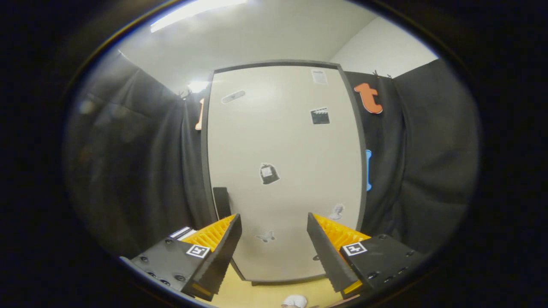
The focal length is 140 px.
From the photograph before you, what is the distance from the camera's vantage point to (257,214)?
0.940ft

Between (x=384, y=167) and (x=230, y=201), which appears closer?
(x=230, y=201)

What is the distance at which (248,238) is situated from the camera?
0.286 metres

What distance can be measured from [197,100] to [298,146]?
105.2 cm

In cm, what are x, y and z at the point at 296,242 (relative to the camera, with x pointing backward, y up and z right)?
(-29.1, -23.7, 4.5)

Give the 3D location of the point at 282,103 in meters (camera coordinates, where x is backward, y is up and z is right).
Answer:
(-0.292, 0.145, 0.011)

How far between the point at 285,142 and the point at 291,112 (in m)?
0.079

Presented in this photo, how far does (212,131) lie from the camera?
0.288m

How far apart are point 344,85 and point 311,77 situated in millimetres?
96

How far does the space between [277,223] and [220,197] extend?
0.474 feet

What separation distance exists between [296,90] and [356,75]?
801 millimetres

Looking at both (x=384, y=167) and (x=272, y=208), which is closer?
(x=272, y=208)

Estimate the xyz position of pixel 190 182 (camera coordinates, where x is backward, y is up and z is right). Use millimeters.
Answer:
(-799, -179, -586)

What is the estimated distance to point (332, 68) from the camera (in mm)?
299

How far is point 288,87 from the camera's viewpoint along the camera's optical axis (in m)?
0.294

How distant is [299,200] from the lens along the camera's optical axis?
28.9cm

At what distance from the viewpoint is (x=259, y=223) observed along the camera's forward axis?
0.287 metres

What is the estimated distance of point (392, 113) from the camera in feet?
2.088

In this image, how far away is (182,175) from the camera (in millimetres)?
801

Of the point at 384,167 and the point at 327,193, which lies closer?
the point at 327,193

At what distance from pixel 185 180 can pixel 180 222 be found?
1.109 feet
